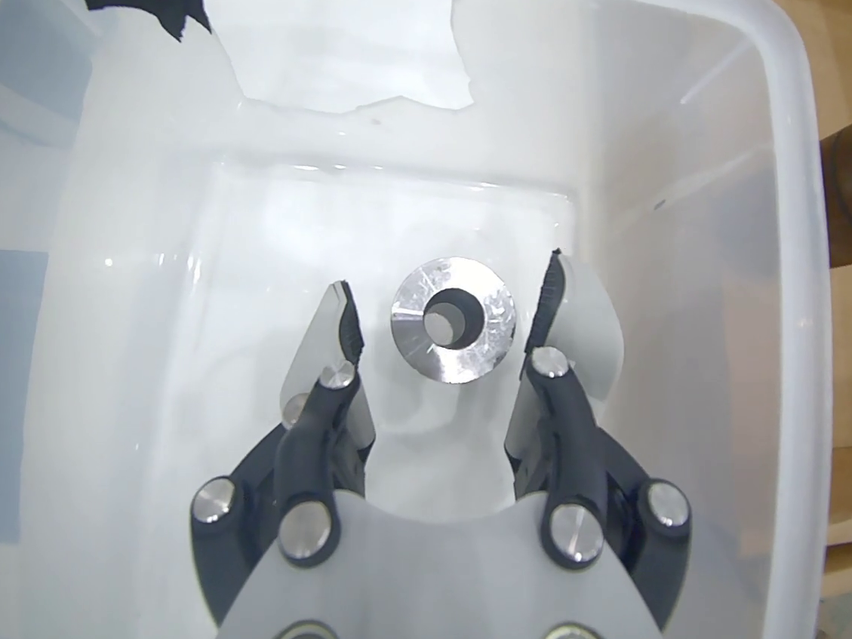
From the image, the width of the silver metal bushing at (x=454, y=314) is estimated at 1.5 in.
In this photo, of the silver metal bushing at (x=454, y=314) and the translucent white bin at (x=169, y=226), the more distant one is the translucent white bin.
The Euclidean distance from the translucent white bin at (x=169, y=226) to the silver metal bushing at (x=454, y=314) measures 5.3 in.
